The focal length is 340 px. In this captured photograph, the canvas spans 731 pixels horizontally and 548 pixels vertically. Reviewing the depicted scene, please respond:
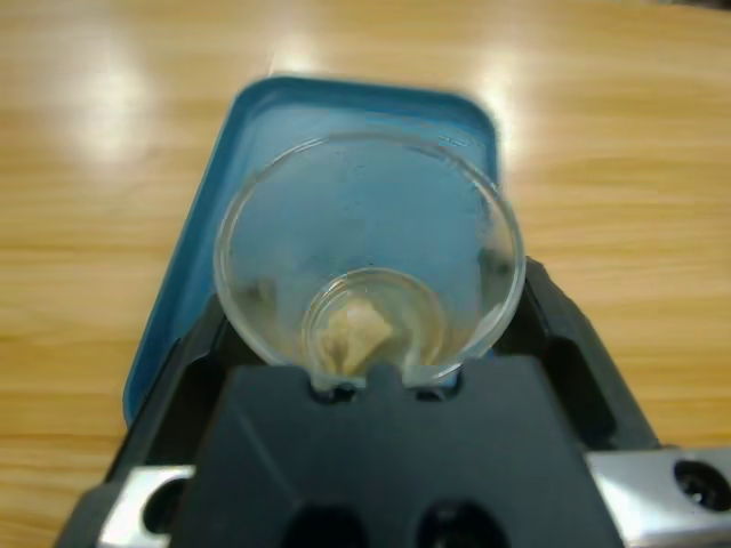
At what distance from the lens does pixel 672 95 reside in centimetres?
24.6

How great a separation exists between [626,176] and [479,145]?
96 millimetres

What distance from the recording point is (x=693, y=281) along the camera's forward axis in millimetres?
190

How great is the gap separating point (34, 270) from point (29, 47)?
0.714 feet

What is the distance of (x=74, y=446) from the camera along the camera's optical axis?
15.2 centimetres

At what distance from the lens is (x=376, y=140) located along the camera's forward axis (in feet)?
0.330

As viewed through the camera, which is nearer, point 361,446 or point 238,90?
point 361,446

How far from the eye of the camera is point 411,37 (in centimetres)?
26.1

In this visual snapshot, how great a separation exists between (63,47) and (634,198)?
1.407 ft

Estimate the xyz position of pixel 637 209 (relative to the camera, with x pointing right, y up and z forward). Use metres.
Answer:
(0.163, 0.053, 0.207)

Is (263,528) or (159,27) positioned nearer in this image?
(263,528)

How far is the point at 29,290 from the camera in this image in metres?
0.179

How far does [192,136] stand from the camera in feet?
0.717

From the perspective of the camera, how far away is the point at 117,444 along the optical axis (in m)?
0.152

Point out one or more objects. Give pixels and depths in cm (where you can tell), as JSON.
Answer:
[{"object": "small clear glass cup", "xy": [479, 247]}, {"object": "blue tray", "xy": [378, 113], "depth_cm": 22.8}]

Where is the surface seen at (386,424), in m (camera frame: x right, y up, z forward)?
(0.002, -0.019, 0.050)

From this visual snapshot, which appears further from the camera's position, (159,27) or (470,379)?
(159,27)

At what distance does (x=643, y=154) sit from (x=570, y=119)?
0.053m
